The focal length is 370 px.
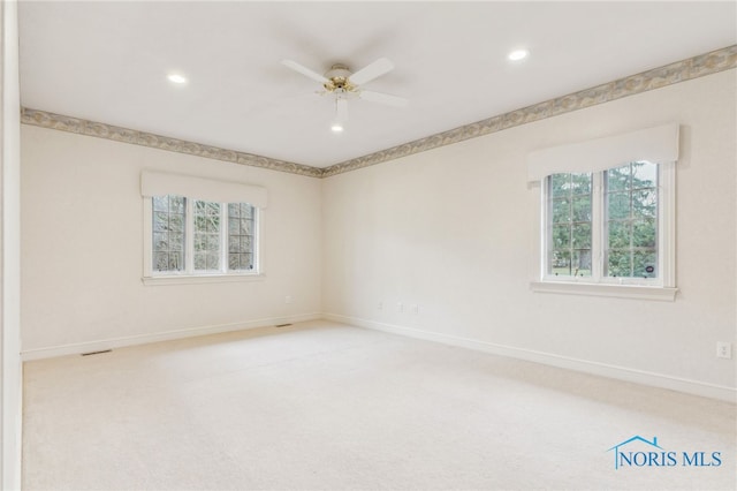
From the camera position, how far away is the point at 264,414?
267cm

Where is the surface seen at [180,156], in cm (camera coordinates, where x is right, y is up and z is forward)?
(-256, 121, 504)

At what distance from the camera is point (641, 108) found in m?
3.27

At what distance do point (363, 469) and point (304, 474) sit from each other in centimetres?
32

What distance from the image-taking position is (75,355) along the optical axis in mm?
4109

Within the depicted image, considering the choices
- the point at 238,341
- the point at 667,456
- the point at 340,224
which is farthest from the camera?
the point at 340,224

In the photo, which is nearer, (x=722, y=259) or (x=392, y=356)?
(x=722, y=259)

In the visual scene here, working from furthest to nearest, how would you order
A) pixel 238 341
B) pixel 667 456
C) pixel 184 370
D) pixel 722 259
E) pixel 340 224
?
pixel 340 224
pixel 238 341
pixel 184 370
pixel 722 259
pixel 667 456

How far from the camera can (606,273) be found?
3.54 meters

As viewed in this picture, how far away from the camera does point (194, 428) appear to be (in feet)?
8.09

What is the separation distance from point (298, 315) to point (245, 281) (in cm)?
113

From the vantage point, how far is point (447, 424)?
253 centimetres

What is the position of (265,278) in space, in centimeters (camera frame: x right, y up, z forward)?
(-164, -52, 589)

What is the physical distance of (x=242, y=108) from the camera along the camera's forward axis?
394cm

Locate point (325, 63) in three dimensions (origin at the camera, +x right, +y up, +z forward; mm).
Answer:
(-353, 1483, 3037)

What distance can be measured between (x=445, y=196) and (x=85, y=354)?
15.1ft

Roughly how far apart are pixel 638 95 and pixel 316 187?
15.5ft

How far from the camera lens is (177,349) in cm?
437

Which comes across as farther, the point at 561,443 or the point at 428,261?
the point at 428,261

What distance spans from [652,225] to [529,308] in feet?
4.41

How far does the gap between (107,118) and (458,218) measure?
4.24 meters

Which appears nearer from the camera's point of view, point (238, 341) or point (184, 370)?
point (184, 370)

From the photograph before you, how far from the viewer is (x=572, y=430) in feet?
8.07
